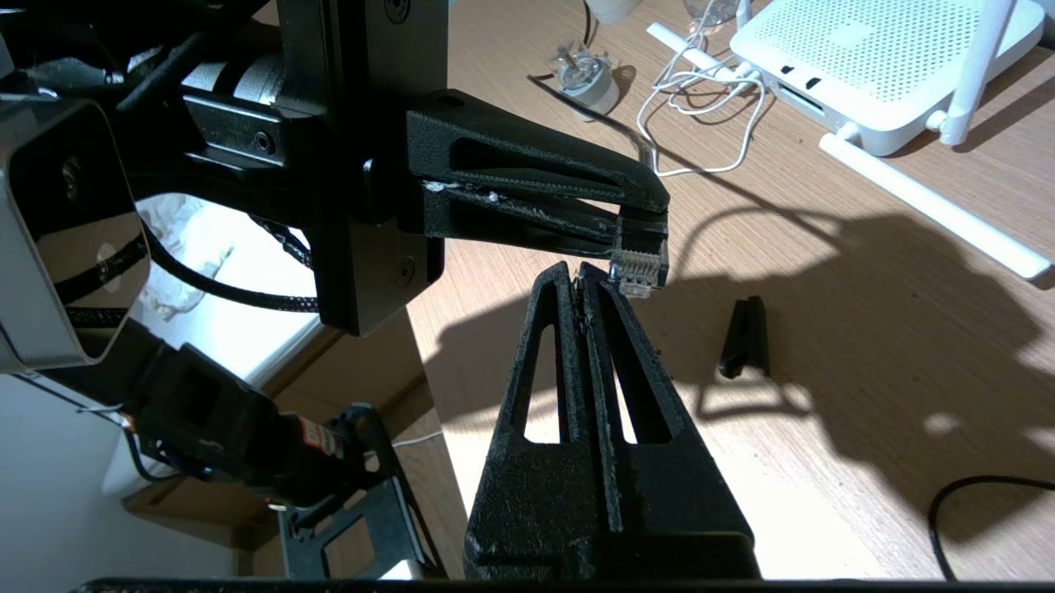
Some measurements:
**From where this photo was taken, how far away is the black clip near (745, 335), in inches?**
approx. 14.3 in

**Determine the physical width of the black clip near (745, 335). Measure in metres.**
approx. 0.027 m

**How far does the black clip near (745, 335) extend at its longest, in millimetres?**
approx. 49 mm

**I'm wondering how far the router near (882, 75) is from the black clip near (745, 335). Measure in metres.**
approx. 0.197 m

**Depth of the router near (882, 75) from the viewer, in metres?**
approx. 0.353 m

